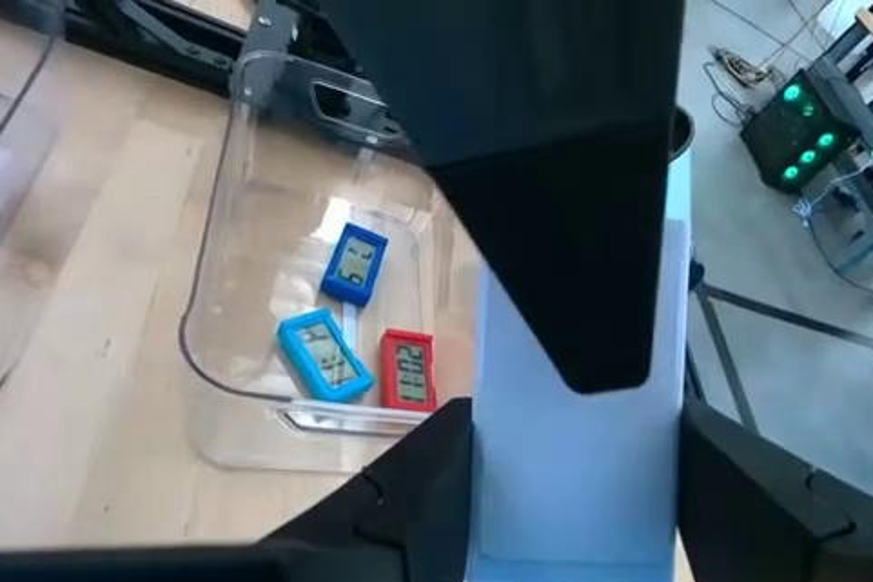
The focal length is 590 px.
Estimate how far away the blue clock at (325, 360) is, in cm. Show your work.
Actual size ~ 6.4 cm
Opposite edges: (297, 318), (350, 398)
Size in pixels = sqrt((350 - 297)**2 + (398 - 318)**2) = 96 px
Depth = focal length * actual size / size in pixels = 590 * 6.4 / 96 = 39.3 cm
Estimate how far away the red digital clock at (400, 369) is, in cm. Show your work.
Actual size ~ 3.5 cm
Opposite edges: (382, 369), (432, 369)
Size in pixels = 432 - 382 = 50 px
Depth = focal length * actual size / size in pixels = 590 * 3.5 / 50 = 41.3 cm
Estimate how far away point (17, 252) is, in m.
0.336
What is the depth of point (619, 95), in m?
0.063
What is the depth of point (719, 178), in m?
3.093
